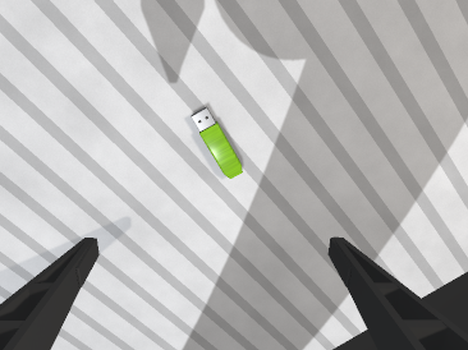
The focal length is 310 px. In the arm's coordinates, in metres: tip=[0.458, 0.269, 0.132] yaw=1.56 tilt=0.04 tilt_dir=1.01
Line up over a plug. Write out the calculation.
Plug: at (218, 143)
Going straight down, the gripper lands at: (207, 145)
Offset right in the picture ≈ 0.007 m
Offset up in the picture ≈ 0.001 m
Picture right, in the arm's axes = (cos(yaw), sin(yaw)) = (cos(1.56), sin(1.56)) = (0.011, 1.000)
Picture up, in the arm's axes = (-sin(yaw), cos(yaw)) = (-1.000, 0.011)
Move = offset right · picture right + offset up · picture up = 0.007 · (0.011, 1.000) + 0.001 · (-1.000, 0.011) = (-0.001, 0.007) m
Goal = tip + move = (0.458, 0.269) + (-0.001, 0.007) = (0.457, 0.276) m
Length of the move = √((-0.001)² + 0.007²) = 0.007 m
Lined up before moving (within 0.02 m)? 0.007 < 0.02, so yes
